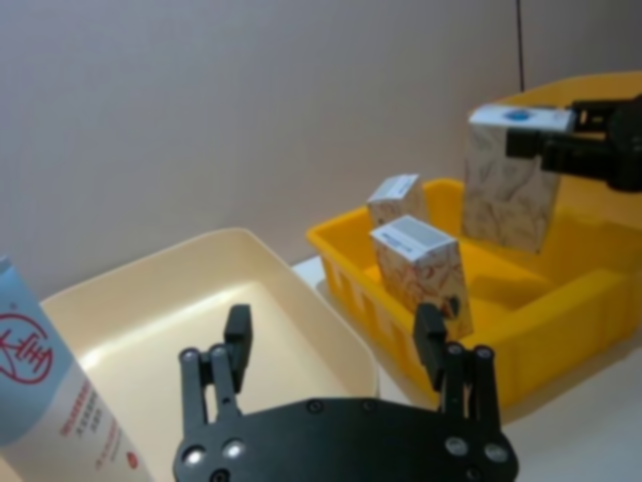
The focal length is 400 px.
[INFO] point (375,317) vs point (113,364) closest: point (375,317)
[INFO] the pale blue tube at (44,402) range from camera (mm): 191
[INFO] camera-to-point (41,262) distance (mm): 414
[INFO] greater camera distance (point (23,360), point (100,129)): point (100,129)
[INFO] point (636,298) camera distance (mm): 255
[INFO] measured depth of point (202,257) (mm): 462
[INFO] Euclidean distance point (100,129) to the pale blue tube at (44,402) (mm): 292
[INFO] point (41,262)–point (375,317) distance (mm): 356
